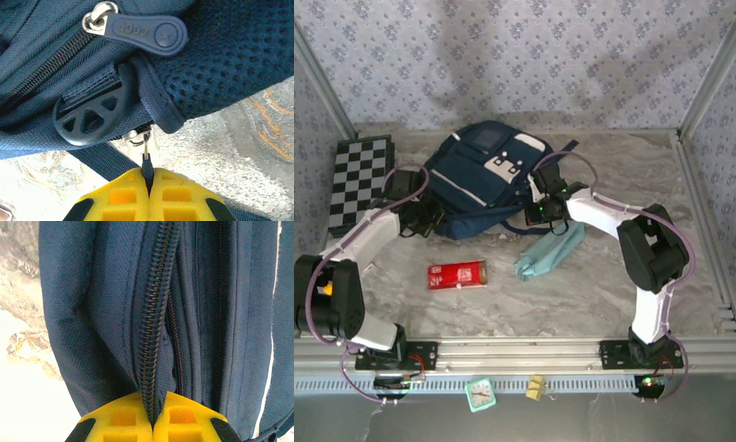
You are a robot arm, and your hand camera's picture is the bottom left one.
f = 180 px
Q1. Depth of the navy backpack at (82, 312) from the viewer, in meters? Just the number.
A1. 0.079

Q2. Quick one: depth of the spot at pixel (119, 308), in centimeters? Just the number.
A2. 6.9

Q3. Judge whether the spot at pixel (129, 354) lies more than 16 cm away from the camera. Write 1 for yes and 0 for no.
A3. 0

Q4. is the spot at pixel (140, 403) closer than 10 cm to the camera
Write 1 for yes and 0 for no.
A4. 1

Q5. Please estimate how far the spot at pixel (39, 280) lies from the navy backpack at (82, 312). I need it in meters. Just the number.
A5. 0.070

